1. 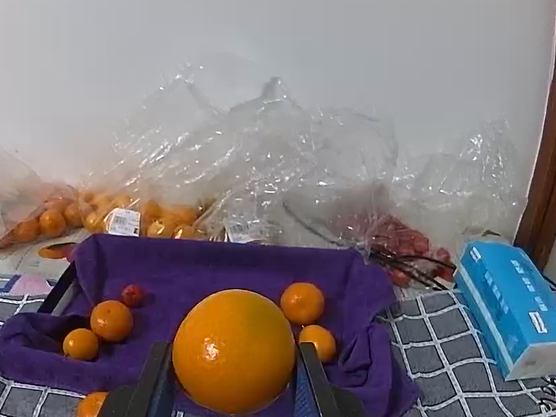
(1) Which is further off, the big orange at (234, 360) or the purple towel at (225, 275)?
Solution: The purple towel.
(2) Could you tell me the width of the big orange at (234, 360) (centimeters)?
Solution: 3.2 cm.
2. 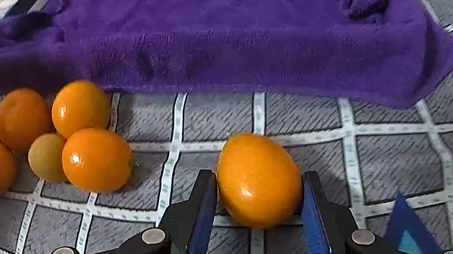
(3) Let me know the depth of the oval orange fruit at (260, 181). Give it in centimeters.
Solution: 10.1 cm.
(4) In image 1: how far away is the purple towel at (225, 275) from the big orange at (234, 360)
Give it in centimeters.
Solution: 37.7 cm.
